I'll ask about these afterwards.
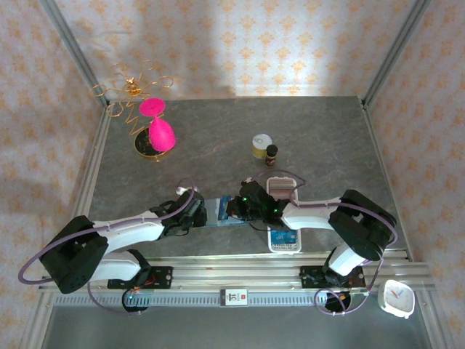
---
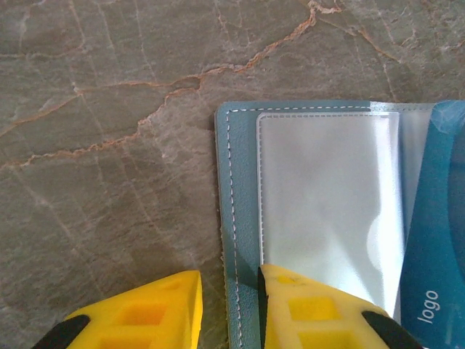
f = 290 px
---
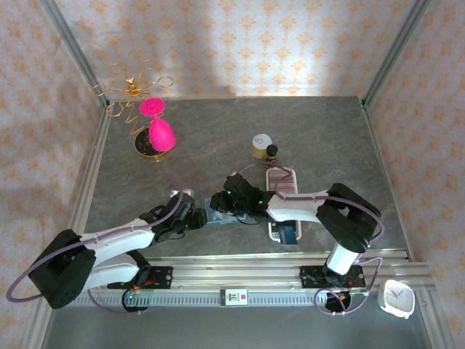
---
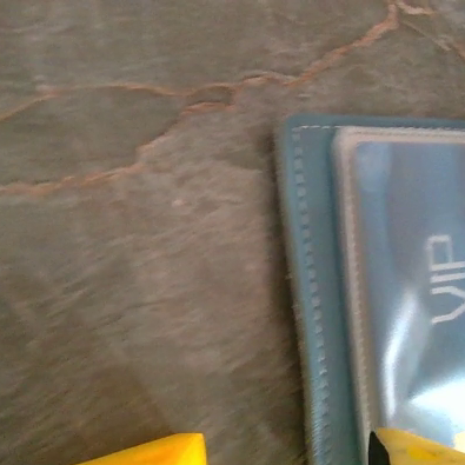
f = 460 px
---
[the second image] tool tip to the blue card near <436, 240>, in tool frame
About 2.9 in right, 0.3 in up and 0.5 in forward.
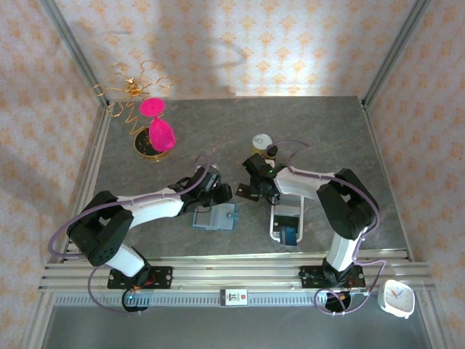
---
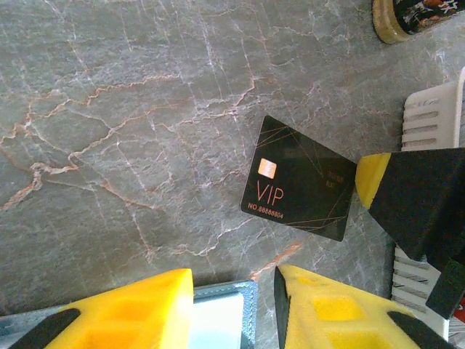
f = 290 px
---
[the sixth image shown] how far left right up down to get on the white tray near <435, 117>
Just 5.5 in right and 0.9 in up.
